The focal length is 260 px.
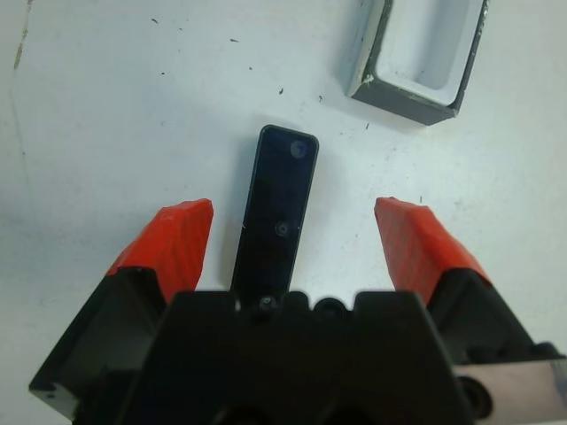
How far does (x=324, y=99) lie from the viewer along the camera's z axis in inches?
5.18

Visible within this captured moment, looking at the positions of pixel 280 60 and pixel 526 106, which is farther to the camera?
pixel 526 106

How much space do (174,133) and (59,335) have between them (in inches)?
4.47

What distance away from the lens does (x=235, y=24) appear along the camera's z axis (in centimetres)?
12.1

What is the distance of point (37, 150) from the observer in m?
0.116

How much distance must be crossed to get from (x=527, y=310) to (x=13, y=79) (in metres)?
0.305

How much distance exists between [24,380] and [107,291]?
0.400 ft

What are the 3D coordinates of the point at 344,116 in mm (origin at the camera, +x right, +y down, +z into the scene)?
(26, -57, 134)

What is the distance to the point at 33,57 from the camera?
110 mm

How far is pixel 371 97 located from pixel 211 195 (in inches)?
3.57

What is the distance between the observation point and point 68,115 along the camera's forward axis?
0.380ft

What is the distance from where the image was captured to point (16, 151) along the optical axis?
11.4 cm

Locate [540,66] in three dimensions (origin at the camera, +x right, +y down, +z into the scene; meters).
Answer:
(0.143, -0.094, 0.147)

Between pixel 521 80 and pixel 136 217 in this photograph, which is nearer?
pixel 136 217

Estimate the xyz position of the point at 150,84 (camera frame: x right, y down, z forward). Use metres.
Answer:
(-0.064, -0.066, 0.119)

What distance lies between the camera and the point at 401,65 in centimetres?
13.4

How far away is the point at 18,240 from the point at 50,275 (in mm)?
21

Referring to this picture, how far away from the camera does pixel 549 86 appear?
5.87 inches

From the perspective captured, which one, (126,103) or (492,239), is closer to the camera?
(126,103)

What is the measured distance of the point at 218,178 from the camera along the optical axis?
129 mm

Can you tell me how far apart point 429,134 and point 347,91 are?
50 millimetres
